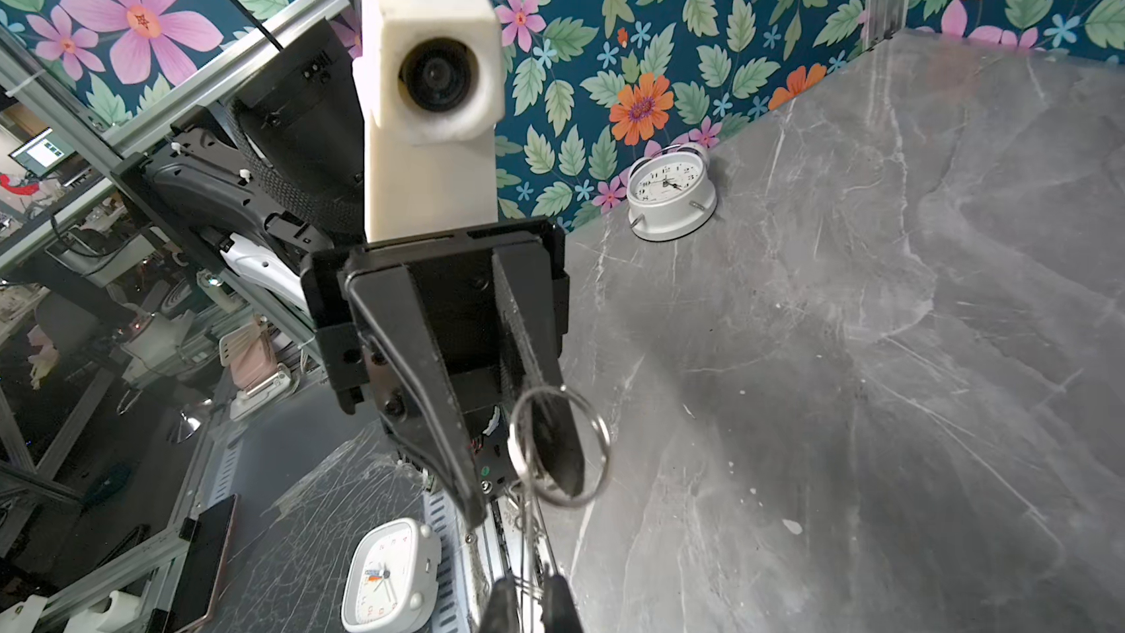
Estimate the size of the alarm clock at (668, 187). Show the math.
True span: about 12.2 cm
Edges: (660, 151), (679, 237)
Span in the image = sqrt((679 - 660)^2 + (237 - 151)^2) = 88 px
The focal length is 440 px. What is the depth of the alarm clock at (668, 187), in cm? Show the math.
Depth = focal length * true span / span in the image = 440 * 12.2 / 88 = 61.0 cm
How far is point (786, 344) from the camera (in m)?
0.431
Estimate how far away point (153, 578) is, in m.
0.624
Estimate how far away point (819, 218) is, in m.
0.504
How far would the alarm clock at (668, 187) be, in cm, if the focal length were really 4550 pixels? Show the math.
Depth = focal length * true span / span in the image = 4550 * 12.2 / 88 = 630.8 cm
